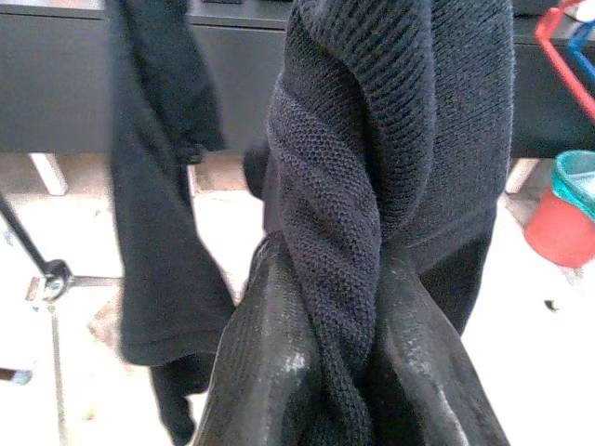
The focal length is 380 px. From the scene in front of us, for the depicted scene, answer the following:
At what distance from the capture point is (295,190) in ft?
0.216

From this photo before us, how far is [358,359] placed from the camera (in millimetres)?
58

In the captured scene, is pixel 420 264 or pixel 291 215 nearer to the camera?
pixel 291 215

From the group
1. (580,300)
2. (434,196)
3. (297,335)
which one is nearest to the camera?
(297,335)

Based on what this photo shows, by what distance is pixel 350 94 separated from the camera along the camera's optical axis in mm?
61

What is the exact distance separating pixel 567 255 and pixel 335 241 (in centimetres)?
121.6

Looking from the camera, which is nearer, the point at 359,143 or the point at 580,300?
the point at 359,143

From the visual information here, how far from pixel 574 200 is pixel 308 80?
3.847ft

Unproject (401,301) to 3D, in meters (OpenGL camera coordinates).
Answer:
(0.016, -0.013, -0.061)

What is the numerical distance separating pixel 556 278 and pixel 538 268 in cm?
4.8

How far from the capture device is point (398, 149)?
6.3 cm

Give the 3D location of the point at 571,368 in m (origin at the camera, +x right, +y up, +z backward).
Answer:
(0.611, -0.330, -0.852)

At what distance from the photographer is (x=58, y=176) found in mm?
1073

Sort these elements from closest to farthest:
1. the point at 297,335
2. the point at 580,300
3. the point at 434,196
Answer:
the point at 297,335 → the point at 434,196 → the point at 580,300

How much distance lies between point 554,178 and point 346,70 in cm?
123.9

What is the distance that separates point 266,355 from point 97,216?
3.665 feet

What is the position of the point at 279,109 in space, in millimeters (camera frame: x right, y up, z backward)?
(-4, 21, -68)

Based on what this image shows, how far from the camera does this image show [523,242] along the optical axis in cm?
114.1

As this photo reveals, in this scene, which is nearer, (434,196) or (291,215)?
(291,215)

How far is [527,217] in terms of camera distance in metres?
1.224

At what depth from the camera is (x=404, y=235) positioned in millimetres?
89

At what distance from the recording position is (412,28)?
5.5cm

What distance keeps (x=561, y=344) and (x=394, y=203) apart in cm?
105.8
